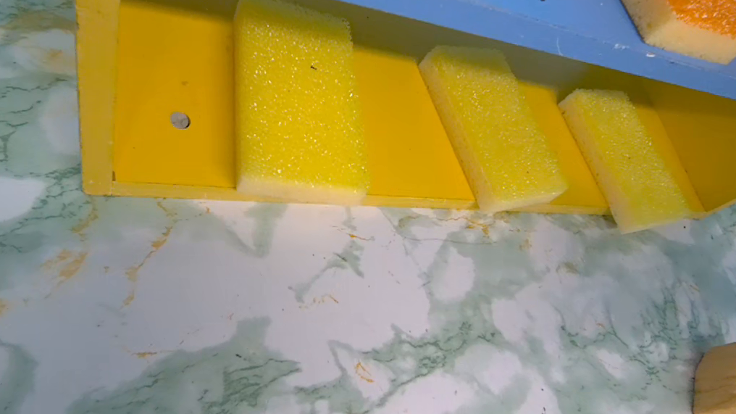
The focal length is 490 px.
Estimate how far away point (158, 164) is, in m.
0.240
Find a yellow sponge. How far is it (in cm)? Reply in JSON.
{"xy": [300, 132], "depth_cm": 26.0}
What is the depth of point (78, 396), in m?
0.197
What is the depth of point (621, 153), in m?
0.388
